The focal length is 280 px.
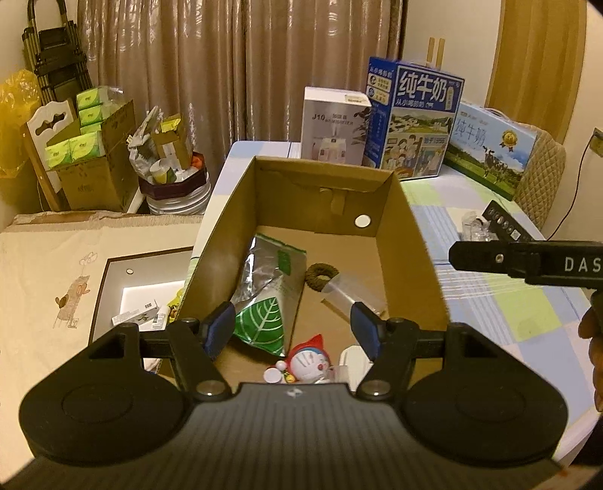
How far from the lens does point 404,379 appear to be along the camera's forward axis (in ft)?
0.21

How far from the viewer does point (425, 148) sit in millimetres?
598

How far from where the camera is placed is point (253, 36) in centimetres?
115.2

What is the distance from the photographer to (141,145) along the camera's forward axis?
94.6 cm

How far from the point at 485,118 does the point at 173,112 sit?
5.207ft

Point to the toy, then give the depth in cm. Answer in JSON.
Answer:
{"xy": [309, 364], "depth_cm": 25.4}

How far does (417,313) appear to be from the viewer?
260mm

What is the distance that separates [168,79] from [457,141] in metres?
1.49

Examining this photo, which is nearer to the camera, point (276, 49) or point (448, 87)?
point (448, 87)

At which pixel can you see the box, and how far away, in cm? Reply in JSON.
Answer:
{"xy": [411, 241], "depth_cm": 30.6}

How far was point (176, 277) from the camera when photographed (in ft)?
2.25

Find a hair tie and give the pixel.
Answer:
(320, 277)

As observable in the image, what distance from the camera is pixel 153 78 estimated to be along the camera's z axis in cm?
124.7

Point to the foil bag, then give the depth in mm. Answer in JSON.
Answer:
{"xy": [270, 290], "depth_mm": 325}

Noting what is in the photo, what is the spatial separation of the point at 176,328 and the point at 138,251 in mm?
829

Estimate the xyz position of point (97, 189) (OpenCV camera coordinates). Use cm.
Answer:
(-77.8, -19.6, 88.8)

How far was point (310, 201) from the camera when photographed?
438 mm

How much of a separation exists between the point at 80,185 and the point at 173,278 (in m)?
0.63

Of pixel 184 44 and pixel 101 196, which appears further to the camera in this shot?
pixel 184 44

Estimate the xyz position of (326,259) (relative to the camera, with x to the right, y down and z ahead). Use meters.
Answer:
(0.046, 0.031, 0.427)

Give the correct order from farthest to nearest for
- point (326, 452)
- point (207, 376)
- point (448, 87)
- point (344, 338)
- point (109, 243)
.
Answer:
point (109, 243), point (448, 87), point (344, 338), point (207, 376), point (326, 452)
